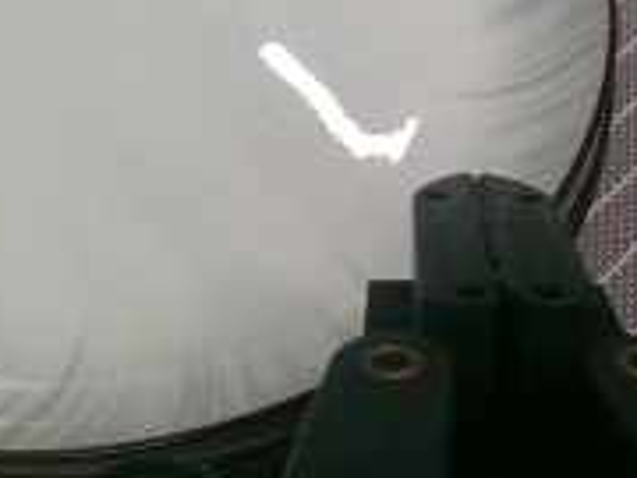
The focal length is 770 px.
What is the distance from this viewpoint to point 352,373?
7.1cm

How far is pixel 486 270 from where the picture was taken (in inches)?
3.34

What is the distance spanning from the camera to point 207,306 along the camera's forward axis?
0.523ft

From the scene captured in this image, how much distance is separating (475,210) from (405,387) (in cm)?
3.8

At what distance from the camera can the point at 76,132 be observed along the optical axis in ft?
0.586

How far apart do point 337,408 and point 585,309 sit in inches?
1.08

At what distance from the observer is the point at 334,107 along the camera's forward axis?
180mm

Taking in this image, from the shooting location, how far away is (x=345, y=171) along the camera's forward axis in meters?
0.172

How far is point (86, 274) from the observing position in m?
0.163

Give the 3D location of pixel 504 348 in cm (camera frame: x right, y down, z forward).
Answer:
(2.0, 1.2, 8.0)

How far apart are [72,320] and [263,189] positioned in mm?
47

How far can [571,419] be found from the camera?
0.243 ft

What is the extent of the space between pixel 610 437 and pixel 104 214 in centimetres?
12.9

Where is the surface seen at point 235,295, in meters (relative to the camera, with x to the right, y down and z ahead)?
(-0.016, 0.011, 0.160)

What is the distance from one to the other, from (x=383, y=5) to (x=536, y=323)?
134mm

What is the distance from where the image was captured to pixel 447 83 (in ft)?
0.587

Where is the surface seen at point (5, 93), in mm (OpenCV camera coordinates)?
(-70, -33, 183)

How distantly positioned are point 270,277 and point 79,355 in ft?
0.129

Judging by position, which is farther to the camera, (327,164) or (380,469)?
(327,164)
